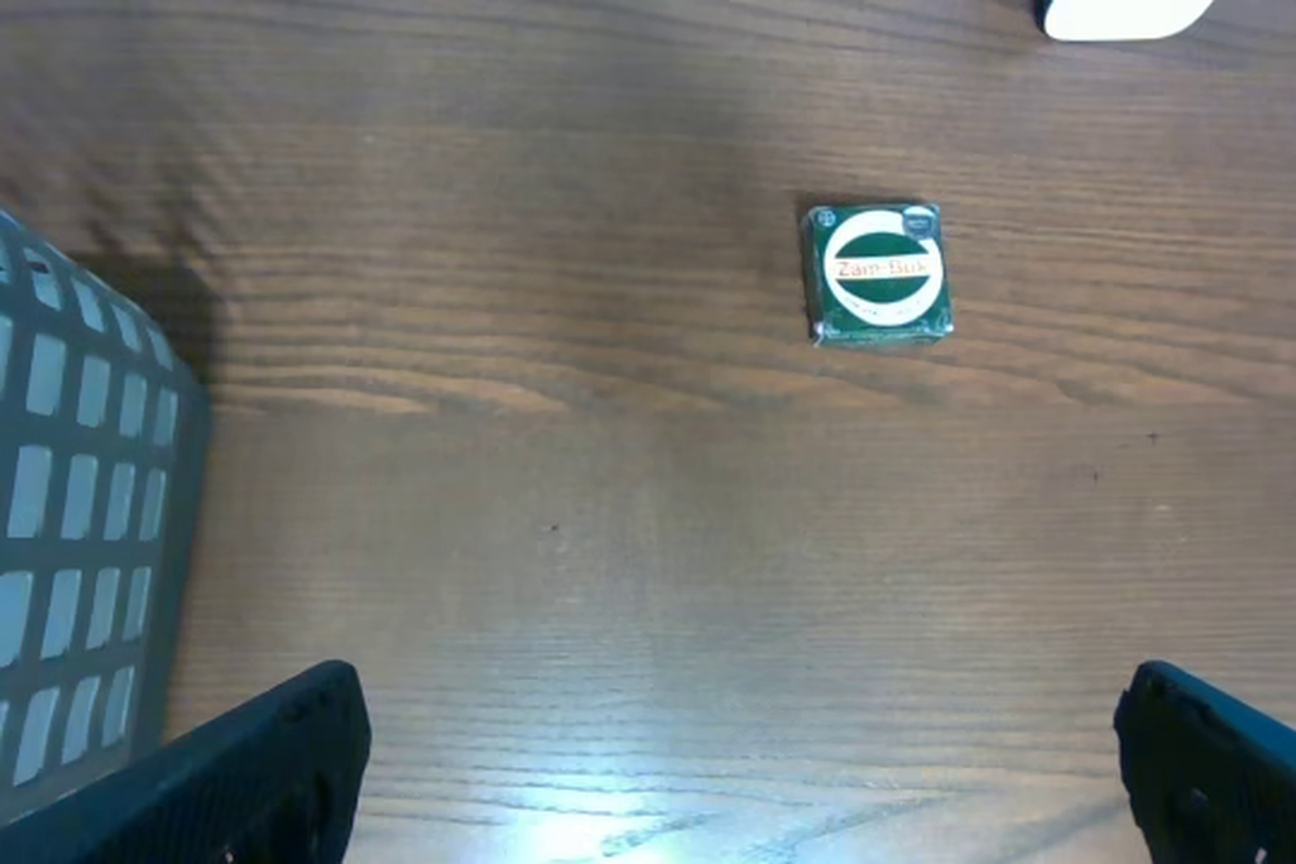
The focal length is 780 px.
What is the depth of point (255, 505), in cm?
35.0
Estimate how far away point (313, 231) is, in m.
0.373
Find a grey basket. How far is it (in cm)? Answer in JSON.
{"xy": [82, 394], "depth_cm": 24.8}
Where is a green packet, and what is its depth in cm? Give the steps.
Position in the image: (877, 274)
Edge pixels: (874, 205), (880, 344)
Span in pixels = sqrt((880 - 874)**2 + (344 - 205)**2) = 139 px
Actual span ~ 6.8 cm
Distance from the camera = focal length * actual span / span in pixels = 780 * 6.8 / 139 = 38.2 cm
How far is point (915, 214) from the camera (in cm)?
37.4
